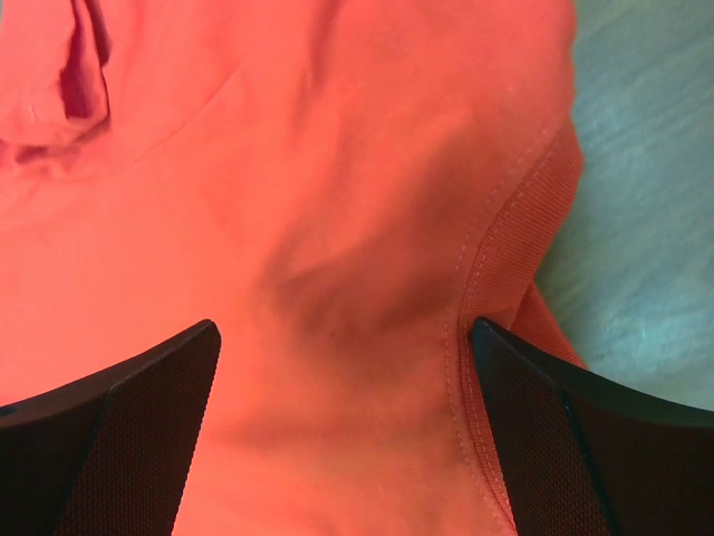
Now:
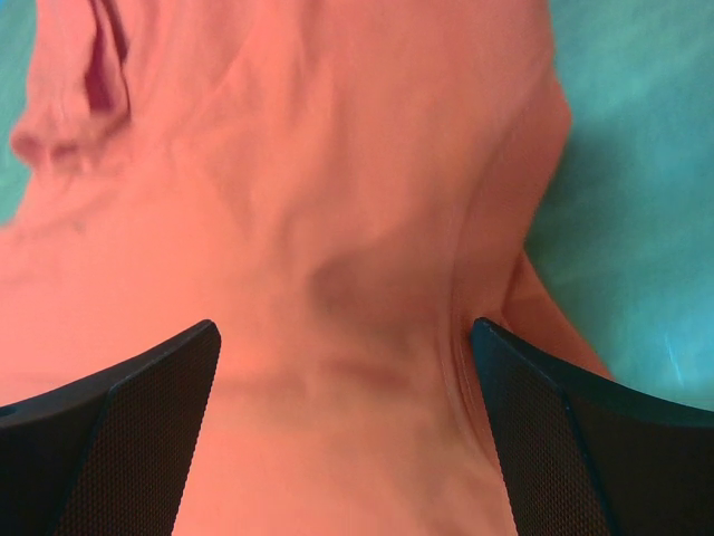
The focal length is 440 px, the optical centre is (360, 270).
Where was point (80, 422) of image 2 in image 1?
on the gripper
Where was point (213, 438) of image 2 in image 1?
hidden
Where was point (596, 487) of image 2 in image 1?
on the gripper
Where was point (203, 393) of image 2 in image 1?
on the gripper
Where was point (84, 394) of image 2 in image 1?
on the gripper
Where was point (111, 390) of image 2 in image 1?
on the gripper
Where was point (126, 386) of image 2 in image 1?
on the gripper
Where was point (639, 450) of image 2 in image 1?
on the gripper
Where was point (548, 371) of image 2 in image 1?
on the gripper
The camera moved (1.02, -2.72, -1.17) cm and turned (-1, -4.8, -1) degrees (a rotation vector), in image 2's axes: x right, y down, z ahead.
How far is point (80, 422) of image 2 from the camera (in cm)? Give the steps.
Match in image 1: it moves with the camera, so can't triangulate
Estimated depth: about 7.7 cm
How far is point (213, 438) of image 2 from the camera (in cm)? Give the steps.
Match in image 1: hidden, so can't triangulate
Estimated depth: about 22.6 cm
